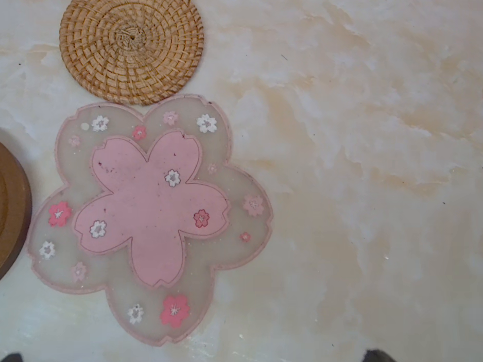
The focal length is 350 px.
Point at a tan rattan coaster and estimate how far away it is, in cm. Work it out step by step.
Pixel: (132, 24)
Endpoints: (59, 35), (203, 41)
Apparent span = √((203 − 59)² + (41 − 35)²) = 144 px
Physical span ≈ 10.8 cm
Distance from the camera = focal length × physical span / apparent span = 350 × 10.8 / 144 = 26.3 cm
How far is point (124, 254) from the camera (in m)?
0.216
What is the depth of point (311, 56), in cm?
27.7
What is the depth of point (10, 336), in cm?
19.7
